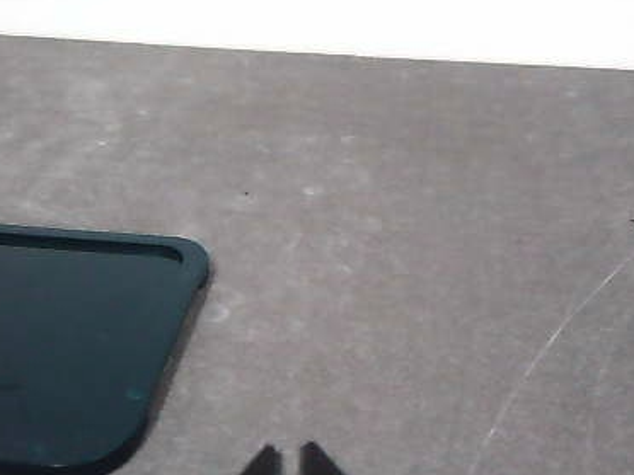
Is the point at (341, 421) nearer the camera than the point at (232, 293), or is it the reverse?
the point at (341, 421)
